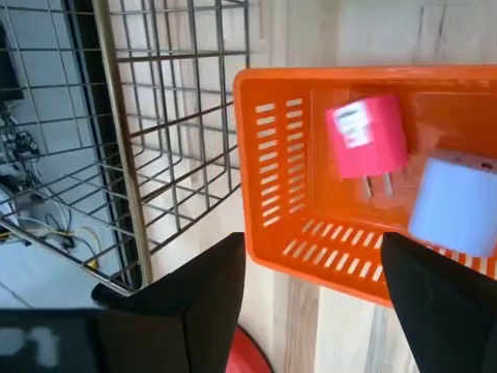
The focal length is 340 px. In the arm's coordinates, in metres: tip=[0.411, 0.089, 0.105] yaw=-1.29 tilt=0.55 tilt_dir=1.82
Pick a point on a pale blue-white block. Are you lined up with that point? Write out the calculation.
Pale blue-white block: at (465, 202)
Where the gripper would land: (400, 170)
Error right in the picture ≈ 0.037 m
Error up in the picture ≈ -0.004 m
Picture right, in the arm's axes = (cos(yaw), sin(yaw)) = (cos(-1.29), sin(-1.29)) = (0.277, -0.961)
Picture up, in the arm's axes = (-sin(yaw), cos(yaw)) = (0.961, 0.277)
Move = error right × picture right + error up × picture up = 0.037 × (0.277, -0.961) + (-0.004) × (0.961, 0.277) = (0.006, -0.037) m
Goal = tip + move = (0.411, 0.089) + (0.006, -0.037) = (0.417, 0.052) m
Distance to move = √(0.006² + (-0.037)²) = 0.037 m
Lined up (within 0.02 m)? 0.037 ≥ 0.02, so no
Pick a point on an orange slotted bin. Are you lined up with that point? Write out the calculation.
Orange slotted bin: at (284, 155)
Where the gripper would land: (400, 170)
Error right in the picture ≈ -0.065 m
Error up in the picture ≈ 0.005 m
Picture right, in the arm's axes = (cos(yaw), sin(yaw)) = (cos(-1.29), sin(-1.29)) = (0.277, -0.961)
Picture up, in the arm's axes = (-sin(yaw), cos(yaw)) = (0.961, 0.277)
Move = error right × picture right + error up × picture up = -0.065 × (0.277, -0.961) + 0.005 × (0.961, 0.277) = (-0.013, 0.064) m
Goal = tip + move = (0.411, 0.089) + (-0.013, 0.064) = (0.398, 0.153) m
Distance to move = √((-0.013)² + 0.064²) = 0.065 m
Lined up (within 0.02 m)? 0.065 ≥ 0.02, so no
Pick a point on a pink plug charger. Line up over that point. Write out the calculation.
Pink plug charger: at (367, 140)
Where the gripper would land: (400, 170)
Error right in the picture ≈ -0.009 m
Error up in the picture ≈ 0.022 m
Picture right, in the arm's axes = (cos(yaw), sin(yaw)) = (cos(-1.29), sin(-1.29)) = (0.277, -0.961)
Picture up, in the arm's axes = (-sin(yaw), cos(yaw)) = (0.961, 0.277)
Move = error right × picture right + error up × picture up = -0.009 × (0.277, -0.961) + 0.022 × (0.961, 0.277) = (0.019, 0.015) m
Goal = tip + move = (0.411, 0.089) + (0.019, 0.015) = (0.430, 0.104) m
Distance to move = √(0.019² + 0.015²) = 0.024 m
Lined up already (within 0.02 m)? 0.024 ≥ 0.02, so no
